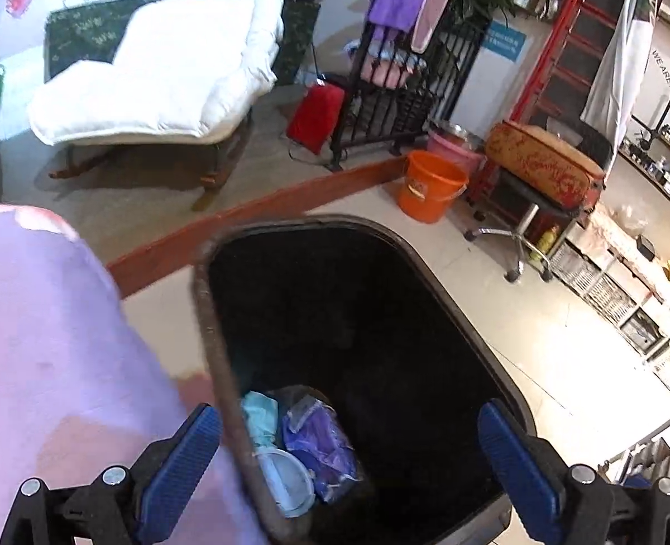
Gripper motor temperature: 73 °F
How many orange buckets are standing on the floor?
One
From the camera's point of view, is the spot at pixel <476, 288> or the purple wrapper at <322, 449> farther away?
The spot at pixel <476, 288>.
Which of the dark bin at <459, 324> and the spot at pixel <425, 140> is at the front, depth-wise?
The dark bin at <459, 324>.
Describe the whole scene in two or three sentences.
A gripper with two blue-padded fingers is held over an open black bin with a few pieces of rubbish at the bottom, beside a surface draped in purple cloth. Behind it, a chair with a white cushion sits on a raised floor edged in reddish brown. Further right are an orange bucket, a wheeled stool with a box on it, a red ladder and some shelving.
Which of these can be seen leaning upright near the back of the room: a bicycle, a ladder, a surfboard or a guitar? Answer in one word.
Ladder
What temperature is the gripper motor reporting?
73 °F
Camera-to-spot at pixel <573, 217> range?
Approx. 113cm.
